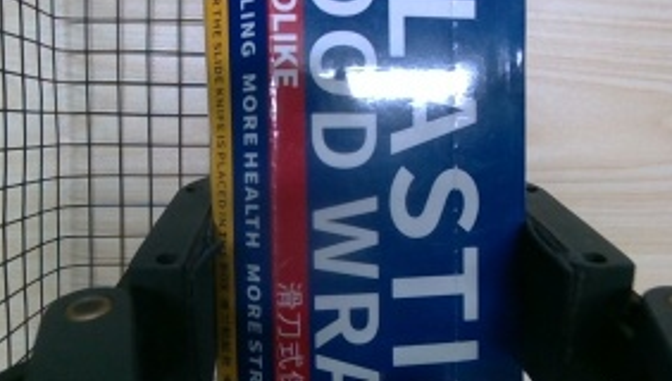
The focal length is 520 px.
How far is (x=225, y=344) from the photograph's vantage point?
0.08m

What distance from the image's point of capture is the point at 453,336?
83mm

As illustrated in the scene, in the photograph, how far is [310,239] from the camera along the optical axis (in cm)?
7.8

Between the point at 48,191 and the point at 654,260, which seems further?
the point at 654,260

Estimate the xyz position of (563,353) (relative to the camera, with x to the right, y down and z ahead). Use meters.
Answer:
(0.032, 0.023, 0.076)

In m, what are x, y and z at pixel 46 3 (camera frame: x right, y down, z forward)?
(-0.119, -0.077, 0.204)

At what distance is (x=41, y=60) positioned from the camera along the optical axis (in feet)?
0.68

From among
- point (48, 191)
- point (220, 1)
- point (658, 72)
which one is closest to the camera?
point (220, 1)

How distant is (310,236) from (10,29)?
0.638 feet

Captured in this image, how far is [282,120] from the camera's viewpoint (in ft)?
0.25

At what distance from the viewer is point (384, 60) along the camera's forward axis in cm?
7.8

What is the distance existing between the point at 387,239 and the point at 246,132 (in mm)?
27

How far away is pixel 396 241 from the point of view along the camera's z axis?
8.0cm

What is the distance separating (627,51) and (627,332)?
0.656ft

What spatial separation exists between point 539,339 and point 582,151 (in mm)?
178

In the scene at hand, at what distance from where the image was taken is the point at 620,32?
232mm

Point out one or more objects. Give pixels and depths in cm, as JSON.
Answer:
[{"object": "plastic wrap box", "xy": [372, 182], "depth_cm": 7.9}]

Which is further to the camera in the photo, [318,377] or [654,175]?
[654,175]
